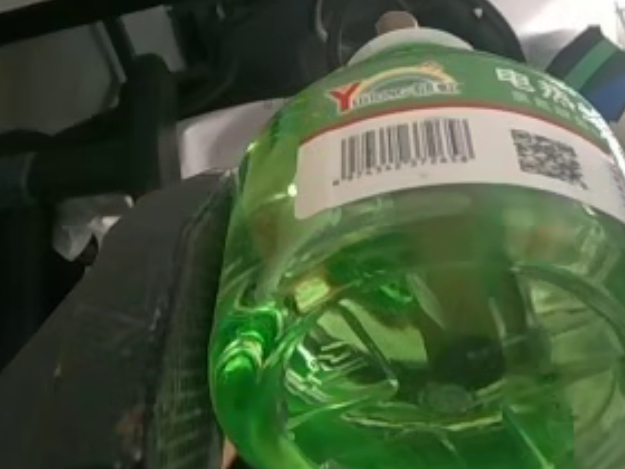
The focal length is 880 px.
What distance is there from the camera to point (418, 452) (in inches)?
3.40

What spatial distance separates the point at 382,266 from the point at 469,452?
0.024 metres

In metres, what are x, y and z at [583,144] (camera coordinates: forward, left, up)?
(0.078, -0.025, 0.008)

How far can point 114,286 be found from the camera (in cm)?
7.5

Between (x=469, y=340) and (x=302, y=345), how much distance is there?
0.048 feet

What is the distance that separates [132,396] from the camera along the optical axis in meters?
0.064

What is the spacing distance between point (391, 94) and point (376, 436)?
3.2cm

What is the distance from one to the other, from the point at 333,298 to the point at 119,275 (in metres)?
0.018

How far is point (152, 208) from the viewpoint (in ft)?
0.280

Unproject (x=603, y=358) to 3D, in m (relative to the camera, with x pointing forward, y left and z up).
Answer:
(0.077, -0.025, -0.011)

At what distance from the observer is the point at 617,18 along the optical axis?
347mm

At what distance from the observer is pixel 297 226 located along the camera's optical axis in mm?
73

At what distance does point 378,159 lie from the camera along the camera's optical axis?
0.073m

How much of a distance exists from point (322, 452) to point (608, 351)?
0.092 ft

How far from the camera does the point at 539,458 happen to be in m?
0.086

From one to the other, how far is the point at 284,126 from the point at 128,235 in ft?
0.061

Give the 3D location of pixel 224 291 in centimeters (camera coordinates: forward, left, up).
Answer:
(7.9, 0.8, -0.5)

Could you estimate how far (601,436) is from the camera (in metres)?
0.084
